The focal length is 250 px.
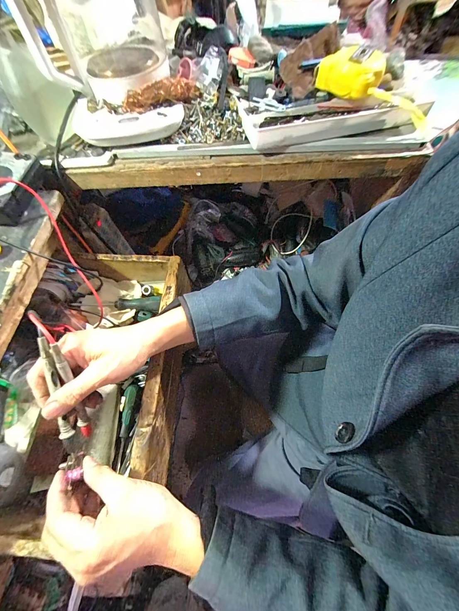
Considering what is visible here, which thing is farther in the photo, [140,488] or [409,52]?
[409,52]

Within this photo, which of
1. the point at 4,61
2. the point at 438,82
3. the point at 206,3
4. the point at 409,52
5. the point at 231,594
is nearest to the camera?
the point at 231,594

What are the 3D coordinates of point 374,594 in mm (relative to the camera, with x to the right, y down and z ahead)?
(138, 276, 242)

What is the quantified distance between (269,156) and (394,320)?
0.974 ft

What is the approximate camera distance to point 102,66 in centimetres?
40.1

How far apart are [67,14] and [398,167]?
0.59 meters

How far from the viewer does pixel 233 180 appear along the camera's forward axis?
1.322 feet

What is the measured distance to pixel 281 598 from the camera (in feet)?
0.76

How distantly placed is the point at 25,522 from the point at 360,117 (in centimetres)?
69.6

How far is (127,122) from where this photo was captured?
0.38 meters

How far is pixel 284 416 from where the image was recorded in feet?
1.64

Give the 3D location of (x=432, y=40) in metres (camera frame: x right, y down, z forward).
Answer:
(1.271, -1.660, 1.585)

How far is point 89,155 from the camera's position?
0.40 m

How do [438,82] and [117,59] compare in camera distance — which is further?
[438,82]

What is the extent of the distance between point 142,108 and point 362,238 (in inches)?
14.82

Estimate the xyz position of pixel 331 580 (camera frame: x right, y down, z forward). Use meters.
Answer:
(0.100, 0.269, 0.248)

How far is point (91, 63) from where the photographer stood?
0.41 metres

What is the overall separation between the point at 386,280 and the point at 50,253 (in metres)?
0.47

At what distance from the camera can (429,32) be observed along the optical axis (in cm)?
158.2

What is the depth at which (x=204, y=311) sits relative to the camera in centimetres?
33.5

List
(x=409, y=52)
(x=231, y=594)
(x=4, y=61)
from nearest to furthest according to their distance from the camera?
(x=231, y=594)
(x=4, y=61)
(x=409, y=52)

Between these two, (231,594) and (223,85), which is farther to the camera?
(223,85)

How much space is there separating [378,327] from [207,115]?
0.41m
